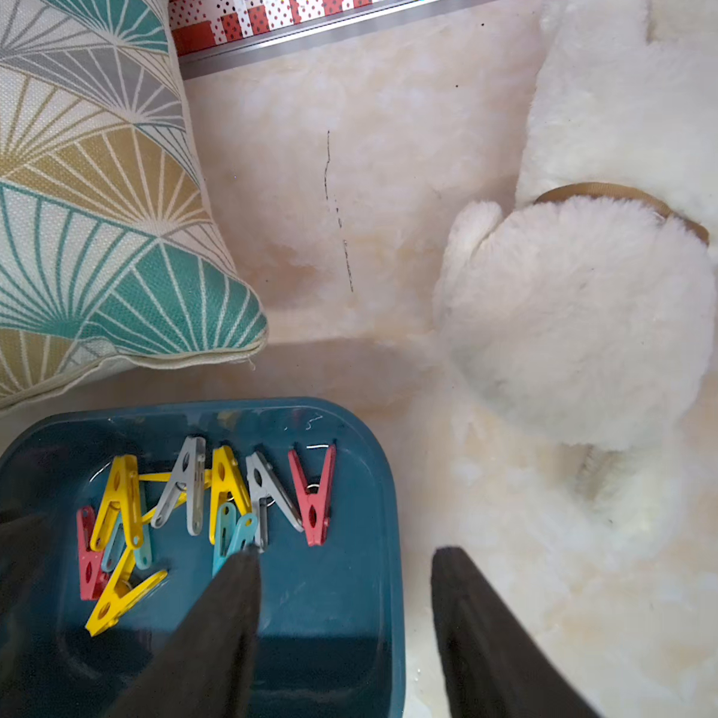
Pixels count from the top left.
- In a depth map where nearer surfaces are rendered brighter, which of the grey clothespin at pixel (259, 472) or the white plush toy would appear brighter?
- The white plush toy
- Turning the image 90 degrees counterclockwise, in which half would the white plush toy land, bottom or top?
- Top
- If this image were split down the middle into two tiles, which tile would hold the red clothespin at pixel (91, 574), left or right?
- Left
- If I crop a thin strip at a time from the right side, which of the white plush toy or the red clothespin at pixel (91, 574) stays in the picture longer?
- The red clothespin
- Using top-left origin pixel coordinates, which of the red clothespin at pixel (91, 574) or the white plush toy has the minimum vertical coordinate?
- The white plush toy
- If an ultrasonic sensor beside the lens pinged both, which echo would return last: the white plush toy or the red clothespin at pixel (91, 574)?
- The red clothespin
